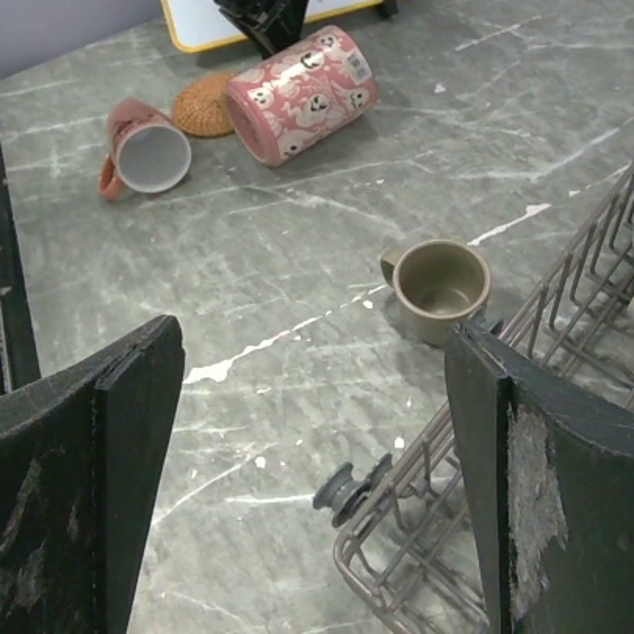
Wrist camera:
To tow the cup farther from the pink mug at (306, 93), which way should the robot drag it, right or left?
Answer: Left.
If the pink mug is tapped gently on its right side as the camera sees it, so it shifts a bit, are the cup and the pink mug closer together or further apart afterwards?
Answer: Closer together.
